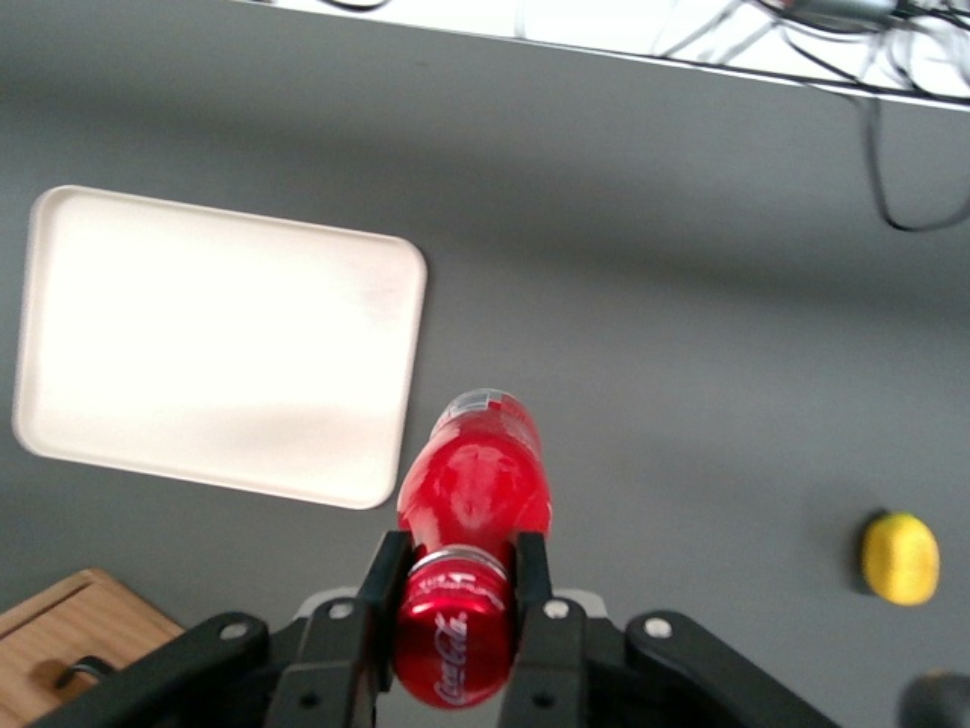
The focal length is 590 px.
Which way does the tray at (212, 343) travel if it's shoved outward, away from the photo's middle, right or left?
left
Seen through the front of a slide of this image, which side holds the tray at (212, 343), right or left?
left
